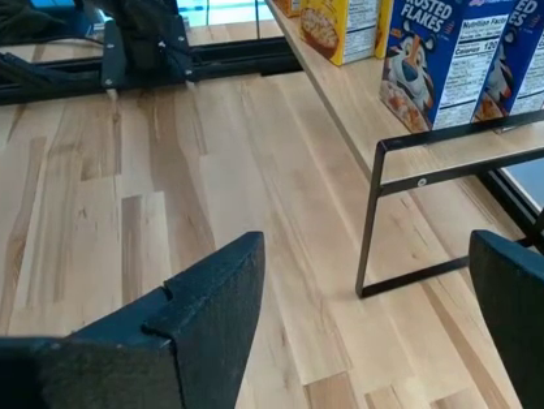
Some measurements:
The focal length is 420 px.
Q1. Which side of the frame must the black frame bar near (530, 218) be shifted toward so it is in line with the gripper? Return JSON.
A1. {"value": "left"}

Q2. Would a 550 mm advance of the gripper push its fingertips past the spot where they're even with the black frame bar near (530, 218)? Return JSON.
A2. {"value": true}

